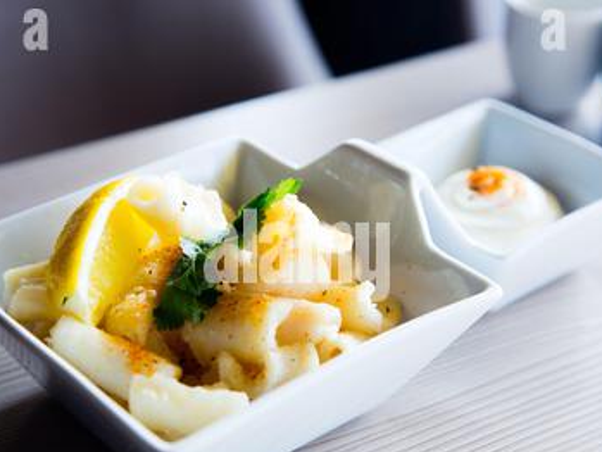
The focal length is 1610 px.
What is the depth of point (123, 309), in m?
0.556
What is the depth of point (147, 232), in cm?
58.1
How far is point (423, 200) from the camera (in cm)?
63.1
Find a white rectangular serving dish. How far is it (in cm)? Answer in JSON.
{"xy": [290, 402], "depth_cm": 52.0}
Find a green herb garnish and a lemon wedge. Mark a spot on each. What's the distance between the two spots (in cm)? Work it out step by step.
Green herb garnish: at (194, 261), depth ≈ 55.8 cm
Lemon wedge: at (97, 254), depth ≈ 56.4 cm
Gap across the image ≈ 3.4 cm
Depth gap = 56.4 - 55.8 = 0.6 cm
Distance = √(gap across the image² + depth gap²) = √(3.4² + 0.6²) = 3.5 cm
